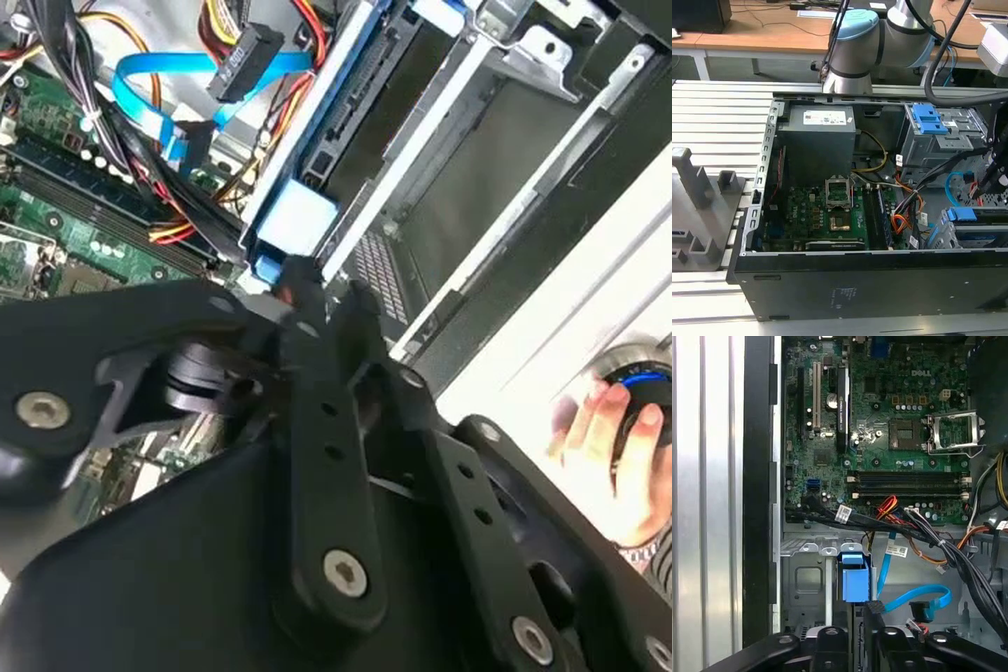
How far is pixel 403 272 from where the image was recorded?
318 mm

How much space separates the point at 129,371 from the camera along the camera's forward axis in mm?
90

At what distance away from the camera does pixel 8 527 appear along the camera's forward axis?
61 mm

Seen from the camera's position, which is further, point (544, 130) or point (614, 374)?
point (614, 374)

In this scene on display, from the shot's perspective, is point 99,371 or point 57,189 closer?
point 99,371

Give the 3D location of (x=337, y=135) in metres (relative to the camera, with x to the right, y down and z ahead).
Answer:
(0.001, -0.071, 0.198)

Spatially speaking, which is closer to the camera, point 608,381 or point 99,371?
point 99,371

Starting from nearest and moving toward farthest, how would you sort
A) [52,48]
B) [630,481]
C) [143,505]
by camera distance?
[143,505]
[52,48]
[630,481]

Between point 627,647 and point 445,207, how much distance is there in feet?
0.864

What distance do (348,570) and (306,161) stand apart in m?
0.168

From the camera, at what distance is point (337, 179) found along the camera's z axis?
0.207 meters

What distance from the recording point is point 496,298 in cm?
21.1

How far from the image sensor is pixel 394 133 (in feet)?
0.654

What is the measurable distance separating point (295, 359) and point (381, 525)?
0.117 feet

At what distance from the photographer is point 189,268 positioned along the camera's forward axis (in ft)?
1.179

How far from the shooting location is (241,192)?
0.297 m

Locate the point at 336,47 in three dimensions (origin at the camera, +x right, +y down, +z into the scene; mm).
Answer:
(0, -99, 189)

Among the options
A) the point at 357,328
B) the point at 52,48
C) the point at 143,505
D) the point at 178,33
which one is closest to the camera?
the point at 143,505

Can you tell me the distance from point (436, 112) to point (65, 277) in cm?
28.2

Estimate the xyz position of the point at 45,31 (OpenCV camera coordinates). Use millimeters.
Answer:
(-119, -126, 217)

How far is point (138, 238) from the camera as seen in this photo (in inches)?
13.68

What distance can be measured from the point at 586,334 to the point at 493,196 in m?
0.209

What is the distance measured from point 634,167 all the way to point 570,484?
309 mm
